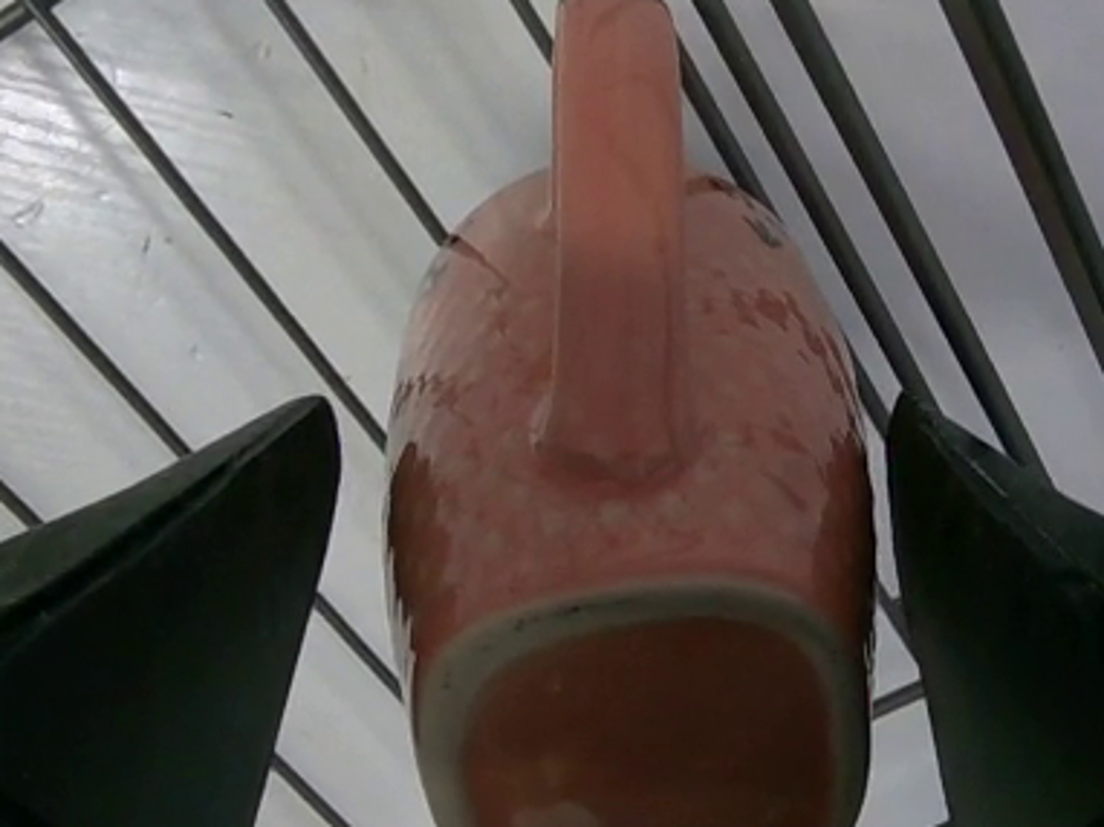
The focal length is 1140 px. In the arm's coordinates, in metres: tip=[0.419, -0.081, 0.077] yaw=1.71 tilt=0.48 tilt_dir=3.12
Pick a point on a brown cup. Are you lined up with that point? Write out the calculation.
Brown cup: at (634, 510)
Spot straight below the gripper: (606, 426)
Error right in the picture: about 0.001 m
Error up in the picture: about 0.015 m (measured parallel to the ground, though from here the point appears below the landing spot)
Picture right, in the arm's axes = (cos(yaw), sin(yaw)) = (cos(1.71), sin(1.71)) = (-0.139, 0.990)
Picture up, in the arm's axes = (-sin(yaw), cos(yaw)) = (-0.990, -0.139)
Move = error right * picture right + error up * picture up = 0.001 * (-0.139, 0.990) + 0.015 * (-0.990, -0.139) = (-0.015, -0.001) m
Goal = tip + move = (0.419, -0.081) + (-0.015, -0.001) = (0.404, -0.082) m
Length of the move = sqrt((-0.015)^2 + (-0.001)^2) = 0.015 m
Lined up (within 0.02 m)? 0.015 < 0.02, so yes
